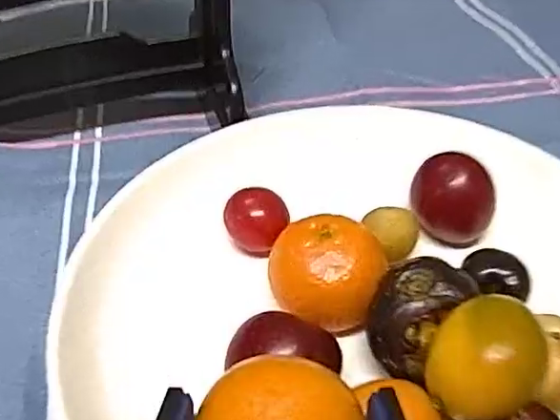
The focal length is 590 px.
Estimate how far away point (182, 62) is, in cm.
31.9
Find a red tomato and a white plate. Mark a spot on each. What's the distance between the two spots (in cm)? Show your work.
Red tomato: at (254, 213), depth: about 24.7 cm
White plate: at (153, 295), depth: about 23.4 cm
Gap in the image plane: about 5.3 cm
Depth gap = 24.7 - 23.4 = 1.3 cm
Distance = sqrt(gap in the image plane^2 + depth gap^2) = sqrt(5.3^2 + 1.3^2) = 5.5 cm
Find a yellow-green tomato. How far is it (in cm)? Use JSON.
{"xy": [487, 360], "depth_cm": 16.2}
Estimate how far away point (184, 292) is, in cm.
24.0
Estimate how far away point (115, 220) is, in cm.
24.0
